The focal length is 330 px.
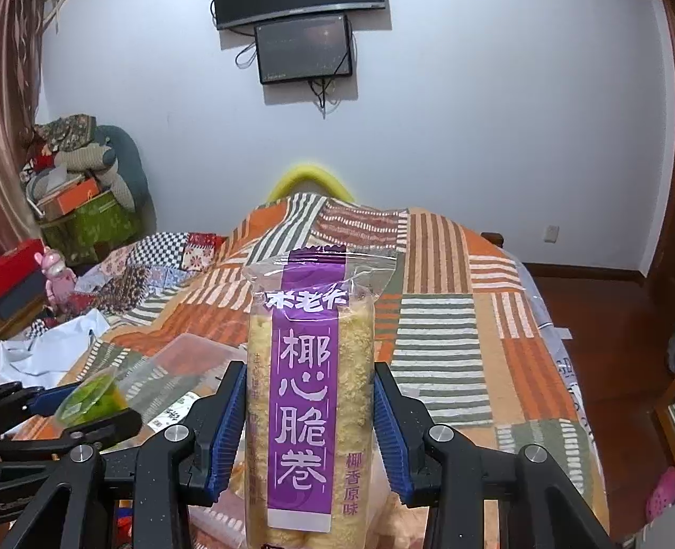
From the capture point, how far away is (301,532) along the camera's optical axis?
79 mm

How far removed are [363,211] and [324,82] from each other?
2.755ft

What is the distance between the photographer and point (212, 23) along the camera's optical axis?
43.29 inches

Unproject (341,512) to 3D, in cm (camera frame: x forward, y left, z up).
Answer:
(8.2, -0.3, -7.3)

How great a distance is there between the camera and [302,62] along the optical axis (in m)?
1.135

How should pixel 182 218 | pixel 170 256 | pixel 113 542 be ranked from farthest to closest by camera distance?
pixel 182 218 → pixel 170 256 → pixel 113 542

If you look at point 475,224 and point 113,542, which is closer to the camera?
point 113,542

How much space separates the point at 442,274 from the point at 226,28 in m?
1.365

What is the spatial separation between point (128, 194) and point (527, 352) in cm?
171.7

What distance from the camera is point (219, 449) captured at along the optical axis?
6.9cm

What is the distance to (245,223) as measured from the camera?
80.8cm

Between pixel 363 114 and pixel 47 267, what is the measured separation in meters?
1.355

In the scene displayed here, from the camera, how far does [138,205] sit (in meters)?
1.448

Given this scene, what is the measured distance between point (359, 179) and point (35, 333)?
1402mm

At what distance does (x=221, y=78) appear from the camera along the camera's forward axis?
49.15 inches

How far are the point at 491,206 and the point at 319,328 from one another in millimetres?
1579

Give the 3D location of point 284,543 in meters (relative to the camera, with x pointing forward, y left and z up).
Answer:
(0.078, 0.015, -0.086)

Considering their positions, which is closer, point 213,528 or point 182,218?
point 213,528

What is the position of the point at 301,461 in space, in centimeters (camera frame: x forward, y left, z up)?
(8.7, 1.0, -5.6)

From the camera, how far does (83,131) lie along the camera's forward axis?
128.9cm

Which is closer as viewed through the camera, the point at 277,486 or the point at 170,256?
the point at 277,486

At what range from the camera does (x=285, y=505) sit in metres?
0.082

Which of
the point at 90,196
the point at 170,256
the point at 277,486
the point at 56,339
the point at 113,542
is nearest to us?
the point at 113,542
